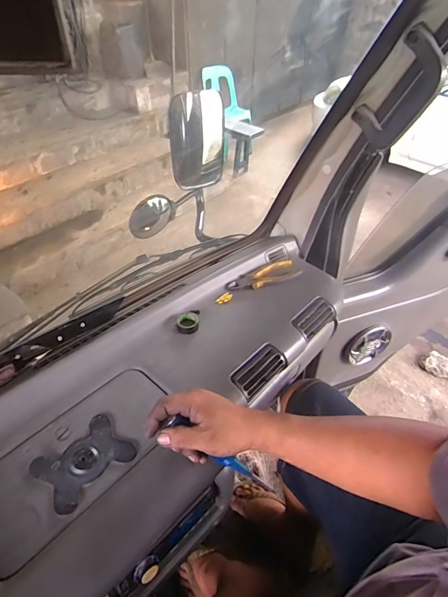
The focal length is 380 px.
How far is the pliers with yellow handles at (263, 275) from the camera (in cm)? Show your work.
Edge pixels: (226, 288), (294, 266)
True size ≈ 15.0 cm
Size in pixels = sqrt((294 - 226)^2 + (288 - 266)^2) = 71 px
Distance = focal length * true size / size in pixels = 380 * 15.0 / 71 = 80.3 cm
